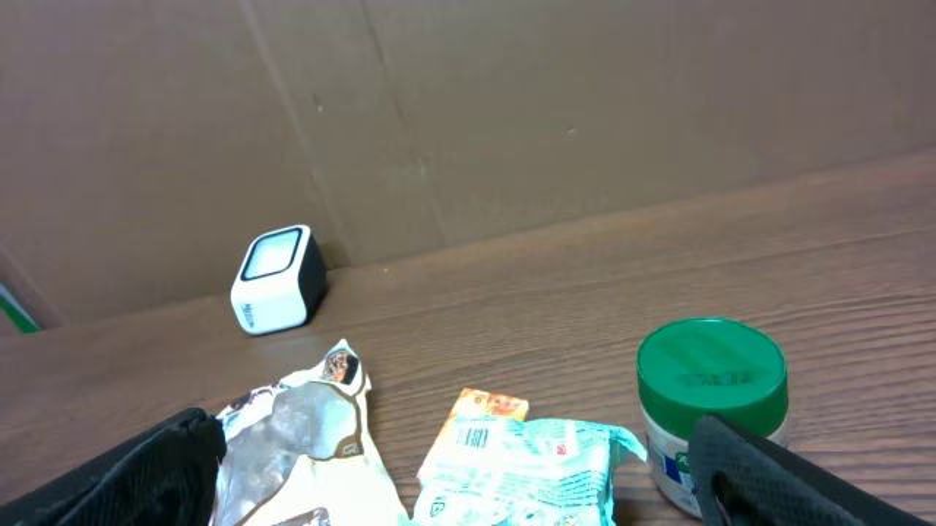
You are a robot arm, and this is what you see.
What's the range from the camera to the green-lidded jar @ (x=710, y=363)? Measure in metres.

0.229 metres

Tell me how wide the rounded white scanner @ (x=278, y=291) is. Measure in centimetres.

11.5 centimetres

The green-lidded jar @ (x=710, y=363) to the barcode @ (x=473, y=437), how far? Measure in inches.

5.4 inches

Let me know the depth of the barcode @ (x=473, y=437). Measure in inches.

11.0 inches

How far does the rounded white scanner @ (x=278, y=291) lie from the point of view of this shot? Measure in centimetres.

54.9 centimetres

